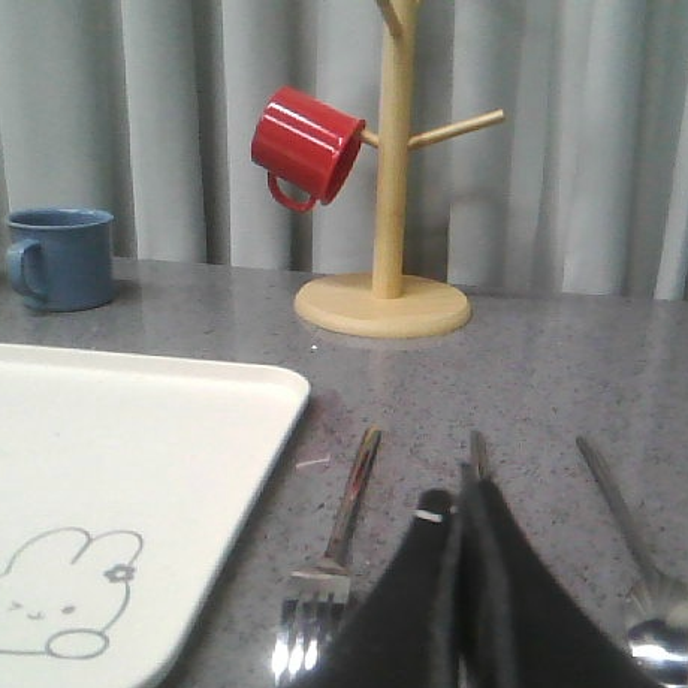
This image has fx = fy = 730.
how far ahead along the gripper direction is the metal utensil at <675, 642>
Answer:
12.4 cm
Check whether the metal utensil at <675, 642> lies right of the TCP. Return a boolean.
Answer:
true
